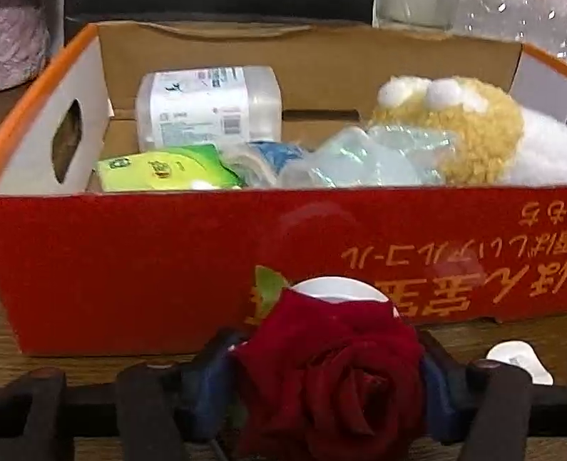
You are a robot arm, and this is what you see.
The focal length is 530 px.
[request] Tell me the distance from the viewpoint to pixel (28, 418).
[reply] Somewhere near 3.2 inches.
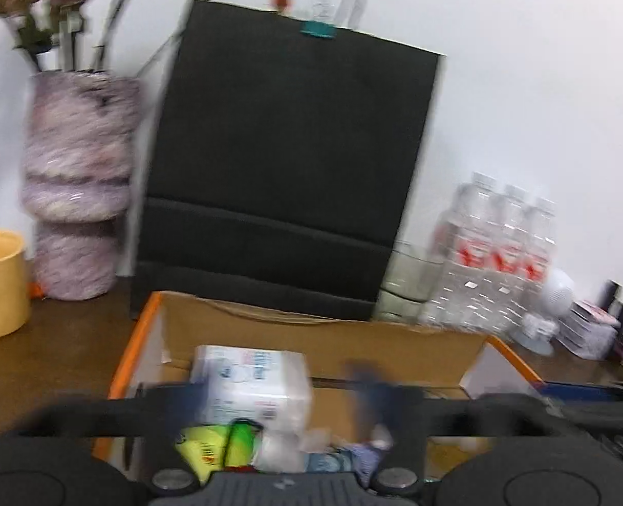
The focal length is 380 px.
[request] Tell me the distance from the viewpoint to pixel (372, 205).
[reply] Somewhere near 14.3 inches.
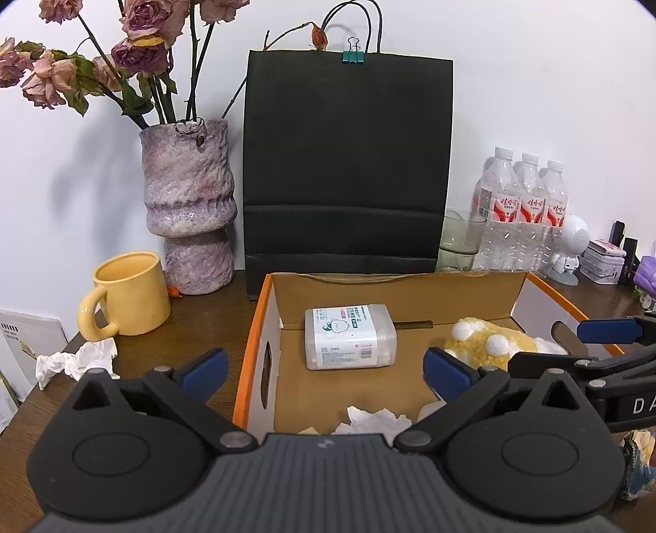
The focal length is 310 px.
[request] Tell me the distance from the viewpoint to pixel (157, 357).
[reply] Somewhere near 11.4 inches.
